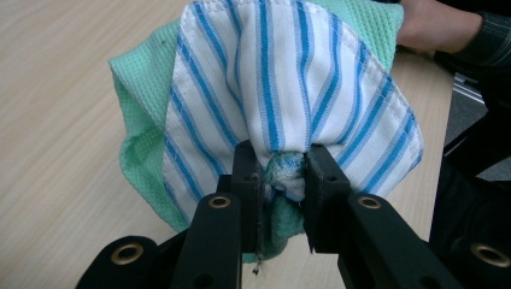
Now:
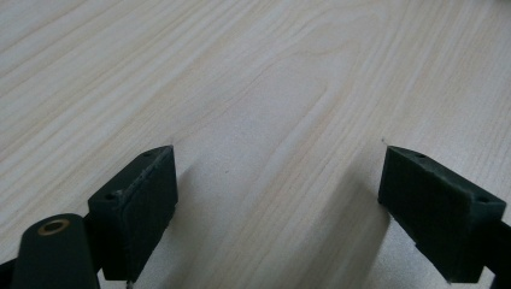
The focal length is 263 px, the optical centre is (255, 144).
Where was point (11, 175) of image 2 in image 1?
[88, 193]
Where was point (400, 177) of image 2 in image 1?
on the gripper
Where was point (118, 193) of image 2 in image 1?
on the gripper
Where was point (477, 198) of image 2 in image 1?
on the gripper
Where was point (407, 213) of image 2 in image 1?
on the gripper
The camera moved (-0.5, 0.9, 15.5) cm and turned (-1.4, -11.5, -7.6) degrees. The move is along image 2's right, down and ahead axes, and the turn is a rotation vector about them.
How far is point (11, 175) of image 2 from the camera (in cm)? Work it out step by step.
In image 1: (88, 193)
Lens distortion: small
With the camera's turn undone = (88, 193) rotated by (1.4, 11.5, 7.6) degrees = (151, 165)
Parallax in x = 151 - 11 = 140 px
Pixels from centre = 151 - 255 = -104 px
Depth = (focal length × move right - pixels from centre × move ahead) / parallax = (263 × (-0.5) - (-104) × 15.5) / 140 = (-131.5 - (-1612)) / 140 = 1480.5 / 140 = 10.6 cm
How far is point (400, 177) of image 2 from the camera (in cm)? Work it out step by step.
In image 1: it moves with the camera, so can't triangulate
Depth ≈ 8.0 cm
